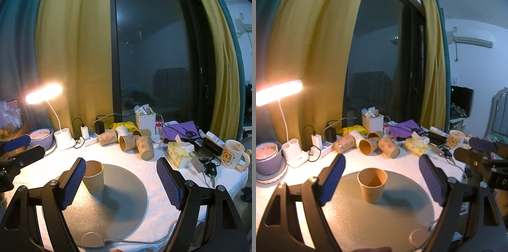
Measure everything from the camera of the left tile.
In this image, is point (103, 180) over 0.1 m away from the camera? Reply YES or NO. YES
